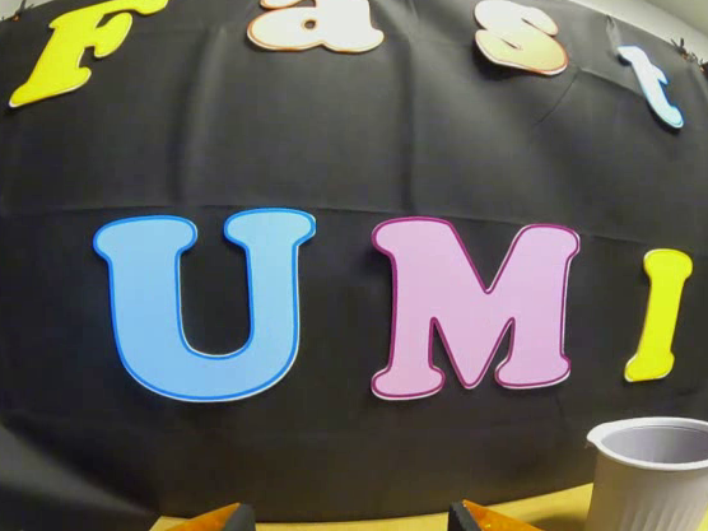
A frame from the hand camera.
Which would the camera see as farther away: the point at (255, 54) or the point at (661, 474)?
point at (255, 54)

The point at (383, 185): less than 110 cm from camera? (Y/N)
Y

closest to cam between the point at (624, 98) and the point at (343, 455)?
point at (343, 455)

